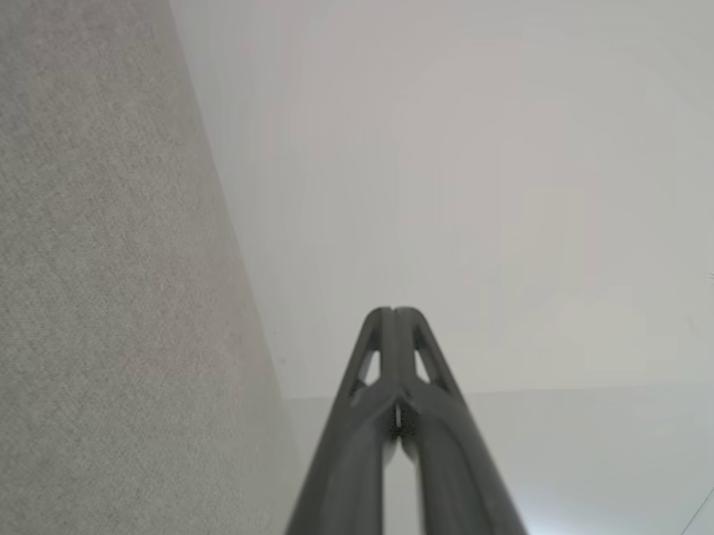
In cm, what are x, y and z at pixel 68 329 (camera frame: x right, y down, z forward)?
(-12.3, 2.6, 21.2)

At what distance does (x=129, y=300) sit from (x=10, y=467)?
9.3cm

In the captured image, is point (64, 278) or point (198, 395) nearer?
point (64, 278)

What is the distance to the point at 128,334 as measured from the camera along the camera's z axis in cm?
25.4

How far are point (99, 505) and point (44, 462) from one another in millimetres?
45

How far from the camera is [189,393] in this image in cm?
31.8

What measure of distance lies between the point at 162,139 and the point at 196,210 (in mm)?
65

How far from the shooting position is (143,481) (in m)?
0.266

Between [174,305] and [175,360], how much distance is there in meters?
0.034

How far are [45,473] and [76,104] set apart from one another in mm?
160

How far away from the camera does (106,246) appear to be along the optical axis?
0.240 m

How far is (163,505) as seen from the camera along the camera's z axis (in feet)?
0.938

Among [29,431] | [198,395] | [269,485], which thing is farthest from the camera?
[269,485]

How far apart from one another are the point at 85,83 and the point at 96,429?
0.163 meters

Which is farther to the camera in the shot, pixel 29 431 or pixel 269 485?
pixel 269 485

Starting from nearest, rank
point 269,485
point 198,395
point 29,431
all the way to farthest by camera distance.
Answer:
point 29,431 → point 198,395 → point 269,485

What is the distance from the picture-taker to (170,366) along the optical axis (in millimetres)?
297

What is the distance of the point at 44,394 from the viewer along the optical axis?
0.200 meters

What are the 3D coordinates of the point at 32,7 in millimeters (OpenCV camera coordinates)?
(-134, -108, 196)

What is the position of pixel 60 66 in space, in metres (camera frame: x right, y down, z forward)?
(-0.131, -0.089, 0.212)

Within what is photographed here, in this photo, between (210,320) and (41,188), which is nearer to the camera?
(41,188)

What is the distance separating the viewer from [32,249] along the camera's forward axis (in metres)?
0.193

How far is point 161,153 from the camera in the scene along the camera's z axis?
304mm
